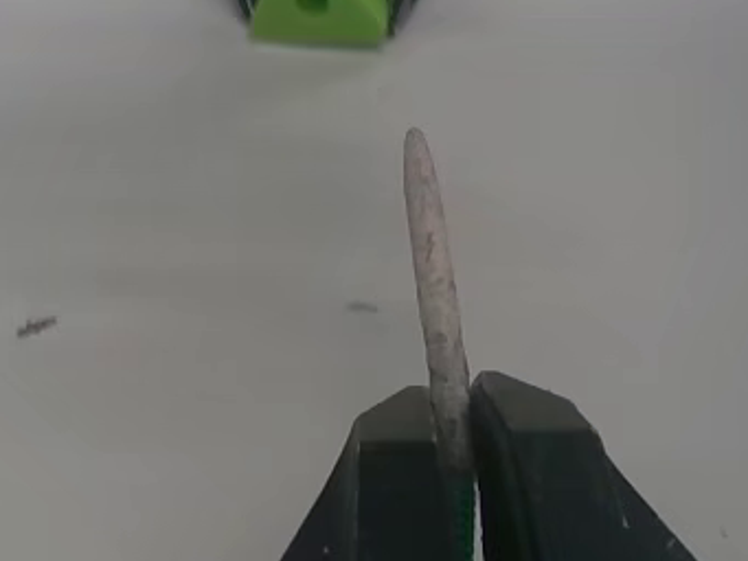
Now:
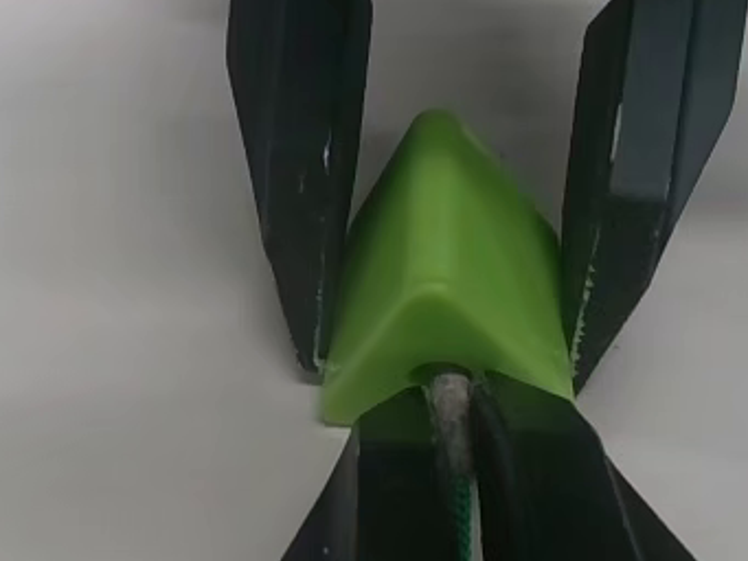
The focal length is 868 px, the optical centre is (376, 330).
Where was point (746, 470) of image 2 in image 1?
[573, 232]
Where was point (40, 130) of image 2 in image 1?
[132, 13]
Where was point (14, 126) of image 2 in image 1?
[115, 10]
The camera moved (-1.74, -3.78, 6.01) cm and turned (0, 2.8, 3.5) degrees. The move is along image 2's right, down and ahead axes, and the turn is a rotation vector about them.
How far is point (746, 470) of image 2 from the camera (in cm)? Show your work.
In image 1: (573, 232)
Lens distortion: small
Corrected for the turn = (573, 232) rotated by (0, -2.8, -3.5) degrees = (523, 223)
Disparity in y = 223 − 470 = -247 px
Pixels from centre = 223 − 330 = -107 px
Depth = (focal length × move down − pixels from centre × move ahead) ÷ disparity = (868 × (-3.78) − (-107) × 6.01) ÷ (-247) = (-3281.04 − (-643.07)) ÷ (-247) = -2637.97 ÷ (-247) = 10.7 cm
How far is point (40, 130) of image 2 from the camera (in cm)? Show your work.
In image 1: (132, 13)
Lens distortion: small
Corrected for the turn = (132, 13) rotated by (0, -2.8, -3.5) degrees = (66, 25)
Disparity in y = 25 − 130 = -105 px
Pixels from centre = 25 − 330 = -305 px
Depth = (focal length × move down − pixels from centre × move ahead) ÷ disparity = (868 × (-3.78) − (-305) × 6.01) ÷ (-105) = (-3281.04 − (-1833.05)) ÷ (-105) = -1447.99 ÷ (-105) = 13.8 cm
